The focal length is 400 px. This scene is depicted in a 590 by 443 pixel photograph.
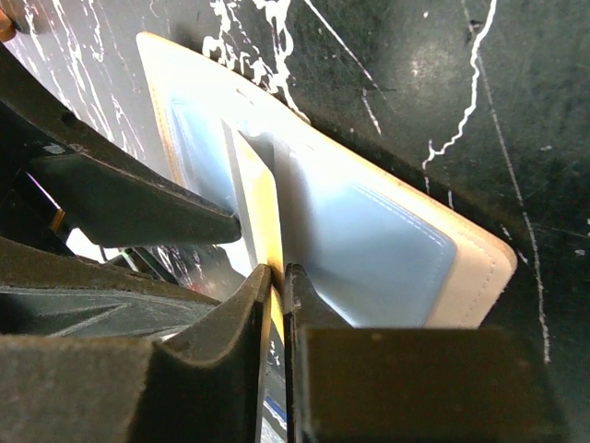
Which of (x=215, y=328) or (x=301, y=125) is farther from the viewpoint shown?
(x=301, y=125)

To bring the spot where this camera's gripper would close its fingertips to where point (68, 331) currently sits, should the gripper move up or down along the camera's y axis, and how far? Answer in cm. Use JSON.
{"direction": "down", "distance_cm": 2.0}

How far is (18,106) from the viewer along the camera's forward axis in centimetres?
14.1

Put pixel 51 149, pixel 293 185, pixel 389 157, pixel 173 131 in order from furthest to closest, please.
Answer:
pixel 173 131 → pixel 51 149 → pixel 293 185 → pixel 389 157

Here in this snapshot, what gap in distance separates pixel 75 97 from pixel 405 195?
0.35m

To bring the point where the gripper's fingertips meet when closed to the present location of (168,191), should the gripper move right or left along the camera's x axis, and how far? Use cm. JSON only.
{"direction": "left", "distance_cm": 4.6}

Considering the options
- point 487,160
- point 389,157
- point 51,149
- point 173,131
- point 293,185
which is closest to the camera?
point 487,160

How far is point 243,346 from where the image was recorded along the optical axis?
0.247ft

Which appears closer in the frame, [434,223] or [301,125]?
[434,223]

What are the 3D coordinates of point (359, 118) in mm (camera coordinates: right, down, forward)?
(17, -26, 102)

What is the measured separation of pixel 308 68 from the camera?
0.11m

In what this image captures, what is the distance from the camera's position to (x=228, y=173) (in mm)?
161

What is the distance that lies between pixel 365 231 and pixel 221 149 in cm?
7.2

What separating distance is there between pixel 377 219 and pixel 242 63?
0.222 ft

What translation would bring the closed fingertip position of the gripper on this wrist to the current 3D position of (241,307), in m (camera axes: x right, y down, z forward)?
(-0.006, 0.002, -0.052)

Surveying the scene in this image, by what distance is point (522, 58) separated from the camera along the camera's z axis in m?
0.07

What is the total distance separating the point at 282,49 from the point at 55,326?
4.79 inches

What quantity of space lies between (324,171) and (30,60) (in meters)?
0.46

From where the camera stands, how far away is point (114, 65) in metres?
0.23

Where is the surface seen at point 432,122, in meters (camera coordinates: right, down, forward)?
(0.030, -0.021, 0.086)

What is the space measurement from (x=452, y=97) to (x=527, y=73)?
0.01 m

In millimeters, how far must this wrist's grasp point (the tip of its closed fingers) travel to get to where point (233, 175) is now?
42

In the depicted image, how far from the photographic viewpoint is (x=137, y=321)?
0.15 meters

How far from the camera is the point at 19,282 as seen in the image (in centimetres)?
11.7

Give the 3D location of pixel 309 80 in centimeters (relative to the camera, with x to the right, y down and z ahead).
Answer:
(0.4, -3.9, 11.0)

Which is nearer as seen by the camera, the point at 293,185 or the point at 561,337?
the point at 561,337

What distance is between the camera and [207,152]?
0.17 metres
